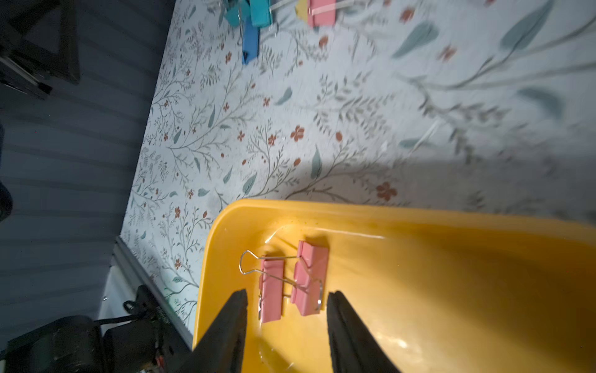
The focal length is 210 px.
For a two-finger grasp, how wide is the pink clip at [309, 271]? 0.026 m
